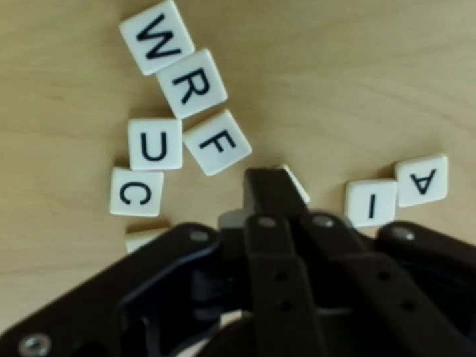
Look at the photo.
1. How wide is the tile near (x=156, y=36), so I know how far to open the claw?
about 1.9 centimeters
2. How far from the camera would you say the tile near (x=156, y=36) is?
about 15.2 centimeters
